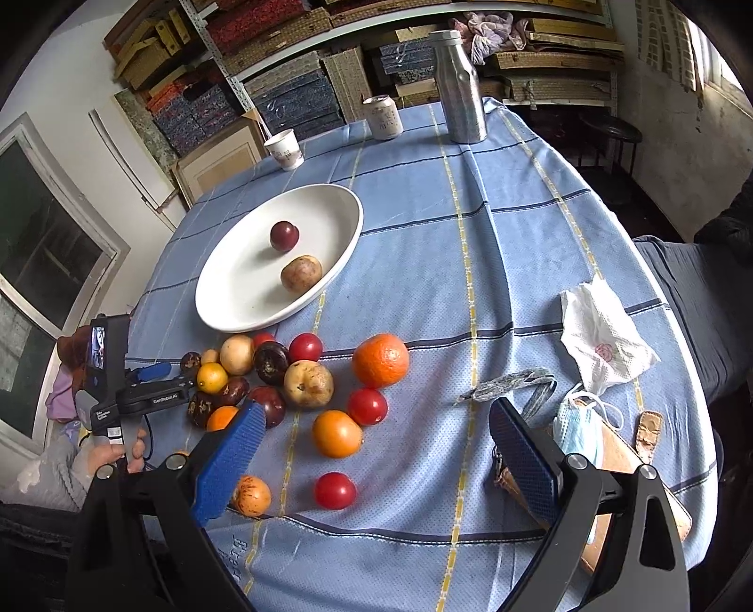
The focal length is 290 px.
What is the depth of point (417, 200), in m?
0.359
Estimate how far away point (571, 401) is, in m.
0.154
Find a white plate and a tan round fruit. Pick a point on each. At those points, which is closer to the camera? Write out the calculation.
White plate: at (241, 294), depth ≈ 35.5 cm
Tan round fruit: at (309, 385), depth ≈ 22.6 cm
Compare the depths: 22.6 < 35.5
Closer: tan round fruit
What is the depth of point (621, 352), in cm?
16.8
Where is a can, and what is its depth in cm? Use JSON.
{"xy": [382, 116], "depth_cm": 45.2}
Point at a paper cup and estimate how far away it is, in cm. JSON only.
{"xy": [283, 147], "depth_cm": 51.5}
